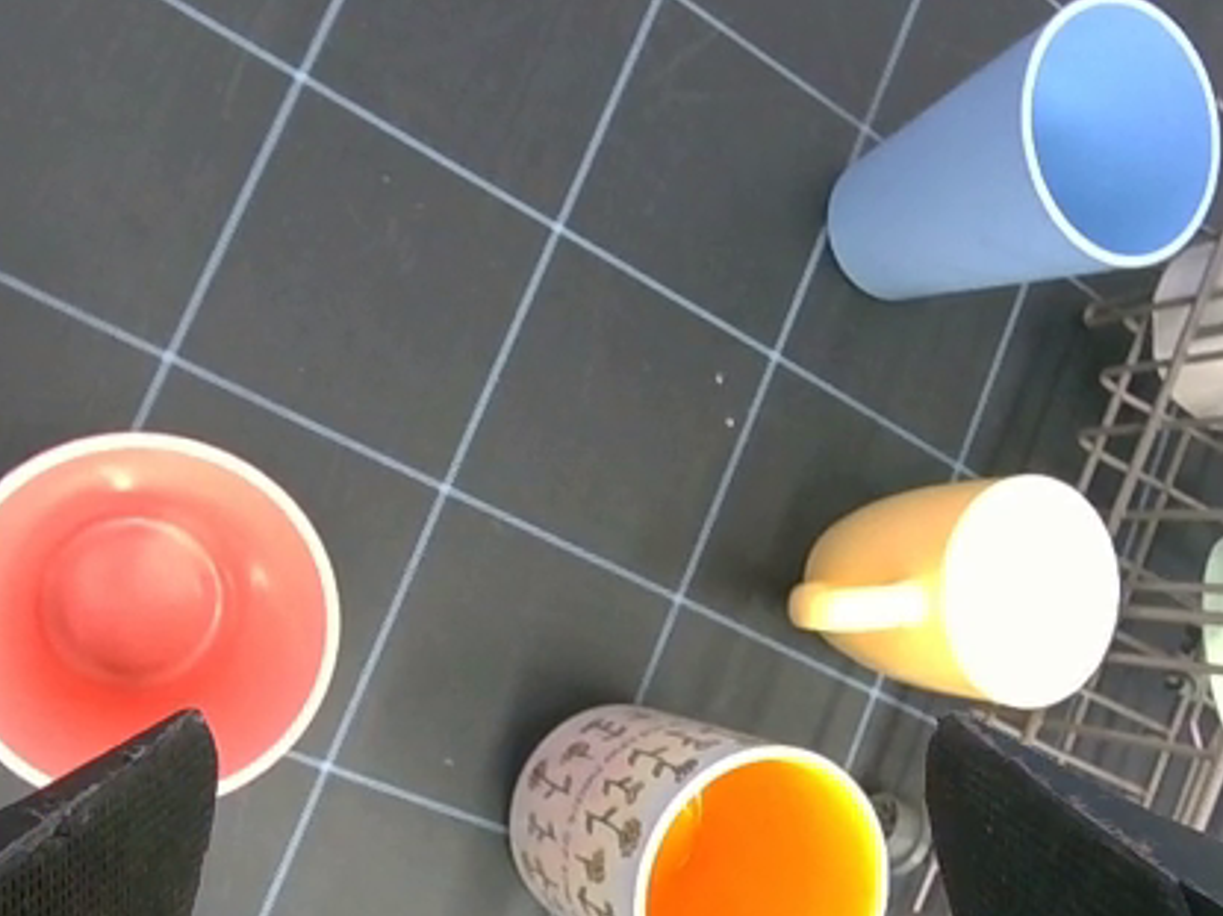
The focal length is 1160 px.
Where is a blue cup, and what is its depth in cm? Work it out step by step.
Pixel: (1074, 160)
Edge pixels: (961, 83), (1101, 269)
Apparent size = sqrt((1101 - 961)^2 + (269 - 83)^2) = 233 px
Real size ≈ 8.1 cm
Distance = focal length * real size / apparent size = 1160 * 8.1 / 233 = 40.3 cm
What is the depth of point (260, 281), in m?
0.393
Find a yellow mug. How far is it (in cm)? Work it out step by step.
Pixel: (976, 590)
Edge pixels: (817, 543), (1116, 612)
Apparent size = sqrt((1116 - 817)^2 + (612 - 543)^2) = 307 px
Real size ≈ 11.3 cm
Distance = focal length * real size / apparent size = 1160 * 11.3 / 307 = 42.7 cm
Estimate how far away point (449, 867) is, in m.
0.428
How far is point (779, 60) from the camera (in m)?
0.468
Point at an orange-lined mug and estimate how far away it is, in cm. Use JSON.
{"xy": [714, 861], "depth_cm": 43.3}
